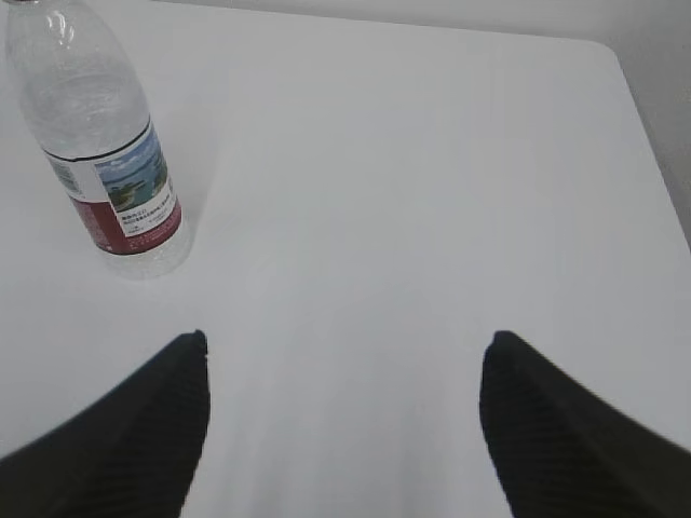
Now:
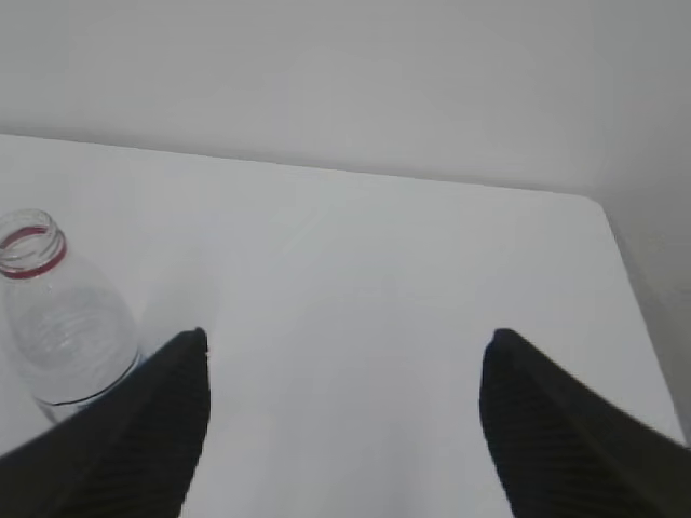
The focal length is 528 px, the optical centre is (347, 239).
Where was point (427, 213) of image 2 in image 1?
[434, 56]
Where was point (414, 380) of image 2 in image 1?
[419, 199]
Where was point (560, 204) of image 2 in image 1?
[572, 49]
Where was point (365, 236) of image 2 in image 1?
[371, 78]
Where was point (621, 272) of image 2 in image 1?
[630, 109]
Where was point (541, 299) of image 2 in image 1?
[548, 132]
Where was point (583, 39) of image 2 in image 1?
out of view
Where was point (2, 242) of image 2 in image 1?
out of view
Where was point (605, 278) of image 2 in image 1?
[614, 114]
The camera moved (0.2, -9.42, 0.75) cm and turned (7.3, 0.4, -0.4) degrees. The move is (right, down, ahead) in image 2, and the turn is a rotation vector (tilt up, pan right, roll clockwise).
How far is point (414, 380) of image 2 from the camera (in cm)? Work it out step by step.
In image 1: (419, 199)
Lens distortion: small
Corrected for the turn = (419, 199) rotated by (-7.3, -0.4, 0.4) degrees = (415, 267)
Shift in y = 267 - 380 = -113 px
Pixels from centre = 267 - 239 = 28 px
Depth = (focal length * move down - pixels from centre * move ahead) / shift = (528 * (-9.42) - 28 * 0.75) / (-113) = (-4973.76 - 21) / (-113) = -4994.76 / (-113) = 44.2 cm
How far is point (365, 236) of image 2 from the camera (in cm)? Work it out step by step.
In image 1: (371, 78)
Lens distortion: small
Corrected for the turn = (371, 78) rotated by (-7.3, -0.4, 0.4) degrees = (368, 149)
Shift in y = 149 - 236 = -87 px
Pixels from centre = 149 - 239 = -90 px
Depth = (focal length * move down - pixels from centre * move ahead) / shift = (528 * (-9.42) - (-90) * 0.75) / (-87) = (-4973.76 - (-67.5)) / (-87) = -4906.26 / (-87) = 56.4 cm
